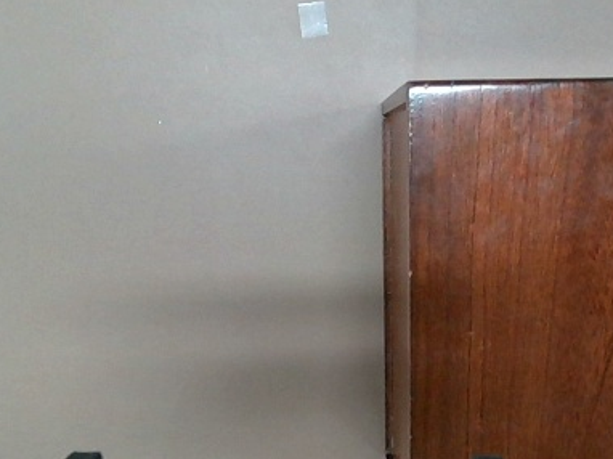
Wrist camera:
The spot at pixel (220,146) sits 57.1 cm from the camera.
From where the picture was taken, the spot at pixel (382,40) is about 55.4 cm away.
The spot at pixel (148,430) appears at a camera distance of 60.9 cm.
